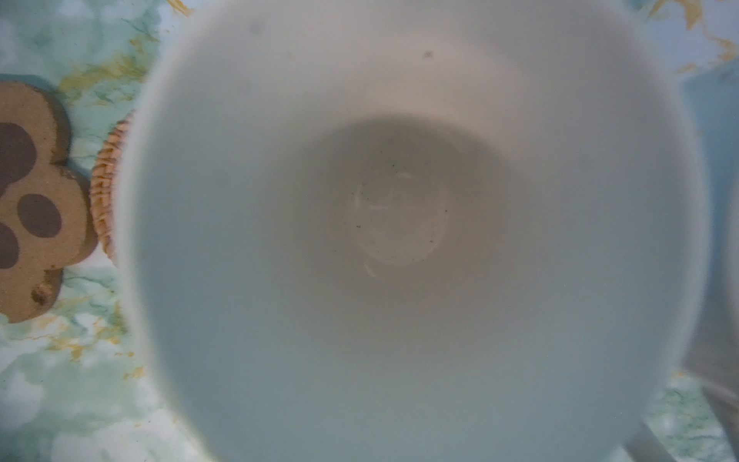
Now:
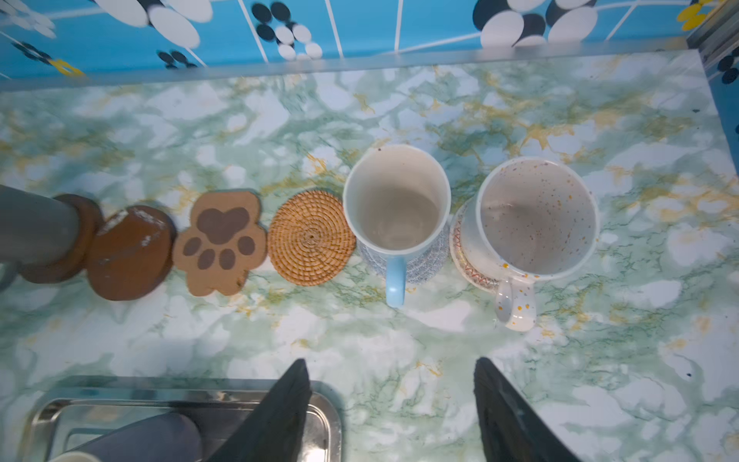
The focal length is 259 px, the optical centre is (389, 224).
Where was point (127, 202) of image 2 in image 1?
out of view
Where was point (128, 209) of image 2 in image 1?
out of view
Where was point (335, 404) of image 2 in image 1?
out of view
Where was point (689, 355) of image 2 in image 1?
out of view
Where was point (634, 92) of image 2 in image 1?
out of view
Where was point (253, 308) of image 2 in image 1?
[85, 343]
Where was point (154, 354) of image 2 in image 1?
out of view
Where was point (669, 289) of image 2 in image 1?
out of view
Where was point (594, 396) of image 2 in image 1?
out of view
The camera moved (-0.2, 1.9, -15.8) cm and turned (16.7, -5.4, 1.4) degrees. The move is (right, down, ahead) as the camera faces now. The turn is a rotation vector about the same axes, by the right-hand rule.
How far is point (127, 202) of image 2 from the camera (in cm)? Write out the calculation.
Match in image 1: out of view, so can't triangulate
Estimated depth ≈ 34.3 cm
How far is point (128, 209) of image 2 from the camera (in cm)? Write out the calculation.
Match in image 1: out of view, so can't triangulate
Estimated depth ≈ 32.7 cm
